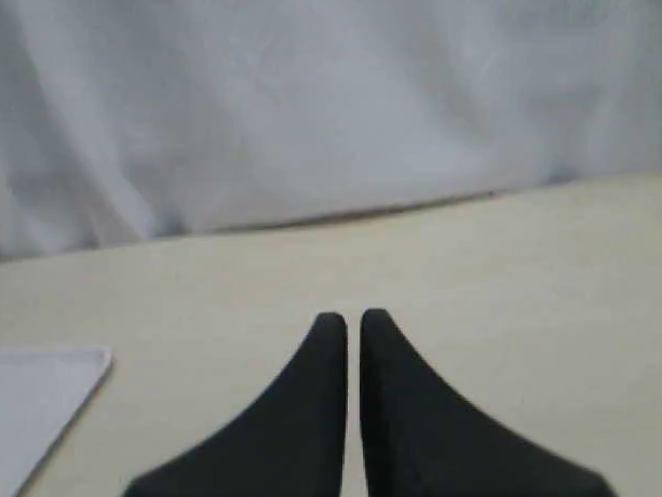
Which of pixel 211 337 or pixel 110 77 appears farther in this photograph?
pixel 110 77

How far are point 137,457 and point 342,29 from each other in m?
0.485

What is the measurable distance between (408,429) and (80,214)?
0.787 metres

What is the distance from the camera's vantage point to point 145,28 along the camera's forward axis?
62.6cm

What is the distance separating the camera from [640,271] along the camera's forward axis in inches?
20.23

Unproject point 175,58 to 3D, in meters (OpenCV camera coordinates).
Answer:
(-0.188, -0.230, 0.640)

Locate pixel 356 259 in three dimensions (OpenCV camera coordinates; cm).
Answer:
(3.0, 1.3, 62.2)

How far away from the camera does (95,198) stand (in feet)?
2.422

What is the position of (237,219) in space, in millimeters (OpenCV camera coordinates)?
(-131, -40, 740)

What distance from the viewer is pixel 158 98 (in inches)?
26.28

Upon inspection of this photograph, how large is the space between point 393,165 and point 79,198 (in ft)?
1.433

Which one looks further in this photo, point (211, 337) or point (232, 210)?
point (232, 210)

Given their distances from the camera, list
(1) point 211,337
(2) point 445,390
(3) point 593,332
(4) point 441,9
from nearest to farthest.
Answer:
1. (2) point 445,390
2. (3) point 593,332
3. (1) point 211,337
4. (4) point 441,9

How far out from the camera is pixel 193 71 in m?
0.646

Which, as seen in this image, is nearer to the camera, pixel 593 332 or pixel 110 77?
pixel 593 332

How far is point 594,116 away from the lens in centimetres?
66.5

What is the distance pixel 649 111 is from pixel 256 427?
743 mm

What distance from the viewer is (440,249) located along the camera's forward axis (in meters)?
0.614

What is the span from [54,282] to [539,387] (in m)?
0.594

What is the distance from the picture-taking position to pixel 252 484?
55 mm

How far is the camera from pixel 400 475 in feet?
0.194

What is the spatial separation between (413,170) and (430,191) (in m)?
0.039

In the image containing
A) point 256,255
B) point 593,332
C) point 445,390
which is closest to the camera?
point 445,390
